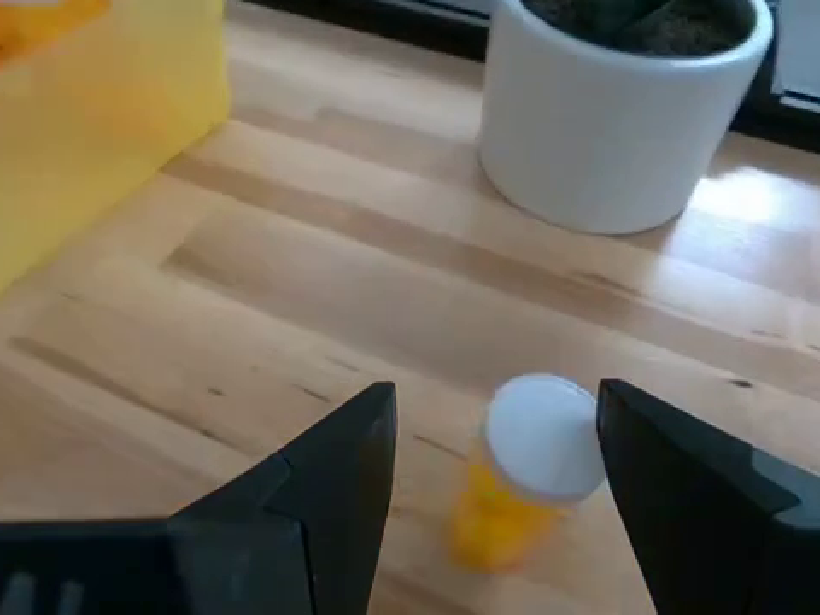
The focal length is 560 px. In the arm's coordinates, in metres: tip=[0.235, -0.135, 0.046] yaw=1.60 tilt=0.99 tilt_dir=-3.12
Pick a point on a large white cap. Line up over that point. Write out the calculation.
Large white cap: at (571, 475)
Where the gripper would land: (492, 506)
Error right in the picture ≈ 0.010 m
Error up in the picture ≈ -0.015 m (measured parallel to the ground, though from here the point appears above the landing spot)
Picture right, in the arm's axes = (cos(yaw), sin(yaw)) = (cos(1.60), sin(1.60)) = (-0.029, 1.000)
Picture up, in the arm's axes = (-sin(yaw), cos(yaw)) = (-1.000, -0.029)
Move = error right × picture right + error up × picture up = 0.010 × (-0.029, 1.000) + (-0.015) × (-1.000, -0.029) = (0.015, 0.010) m
New position = tip + move = (0.235, -0.135) + (0.015, 0.010) = (0.250, -0.125) m
Distance to move = √(0.015² + 0.010²) = 0.018 m
Lined up to begin with (within 0.02 m)? 0.018 < 0.02, so yes
